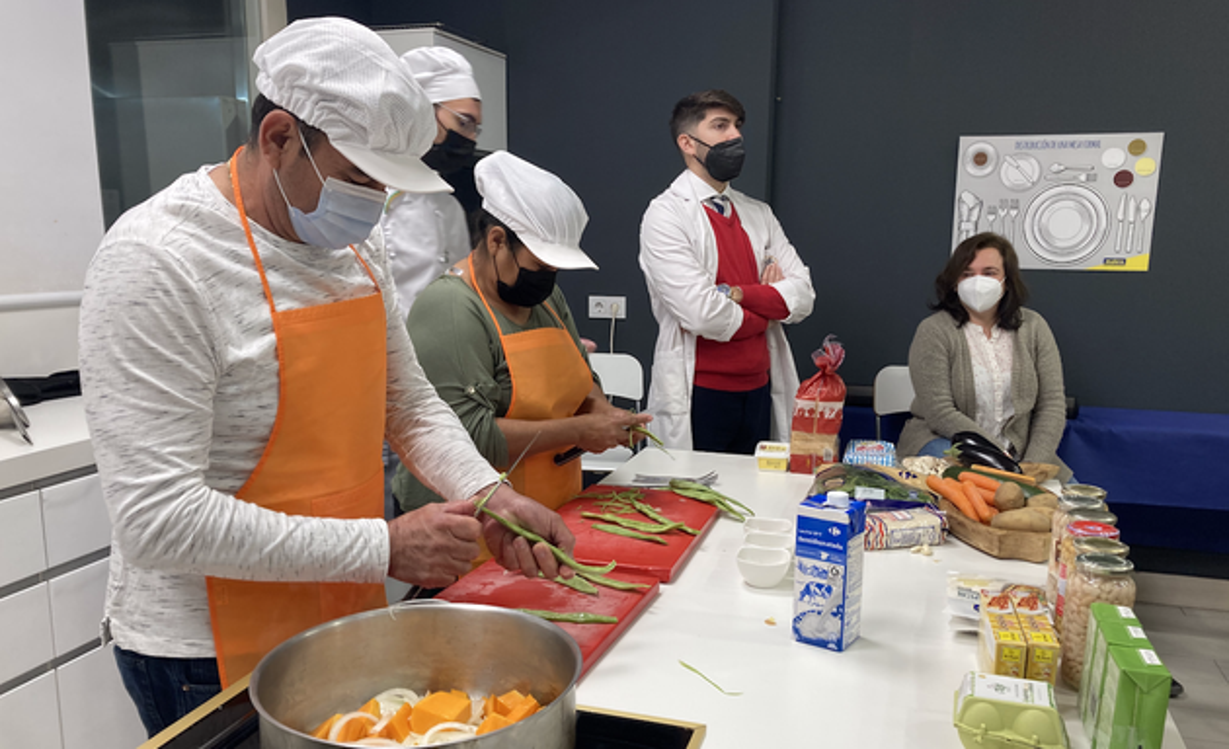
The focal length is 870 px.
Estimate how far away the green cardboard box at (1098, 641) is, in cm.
103.1
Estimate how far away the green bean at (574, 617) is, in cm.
133.9
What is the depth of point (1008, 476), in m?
1.982
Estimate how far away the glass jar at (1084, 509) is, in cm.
132.4
